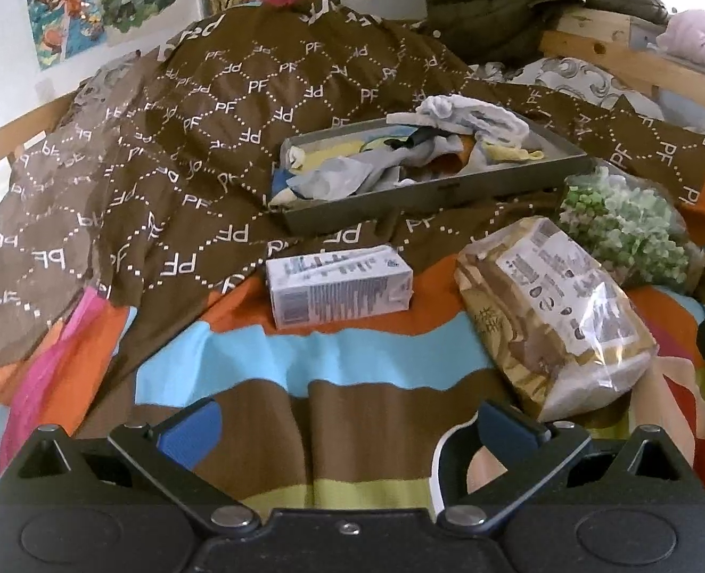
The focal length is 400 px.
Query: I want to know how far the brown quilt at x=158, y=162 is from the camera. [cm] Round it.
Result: The distance between the lens and the brown quilt at x=158, y=162 is 44 cm.
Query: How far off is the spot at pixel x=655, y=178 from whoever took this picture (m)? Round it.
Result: The spot at pixel x=655, y=178 lies at roughly 0.37 m from the camera.
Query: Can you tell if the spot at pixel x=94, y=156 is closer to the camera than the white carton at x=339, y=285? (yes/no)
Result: no
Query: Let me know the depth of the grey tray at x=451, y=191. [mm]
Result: From where the picture was taken, the grey tray at x=451, y=191 is about 389 mm away.
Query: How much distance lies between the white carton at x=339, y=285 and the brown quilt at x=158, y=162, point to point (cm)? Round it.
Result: The straight-line distance between the white carton at x=339, y=285 and the brown quilt at x=158, y=162 is 31 cm.
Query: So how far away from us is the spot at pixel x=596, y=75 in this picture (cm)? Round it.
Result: Measured from the camera, the spot at pixel x=596, y=75 is 55 cm away.
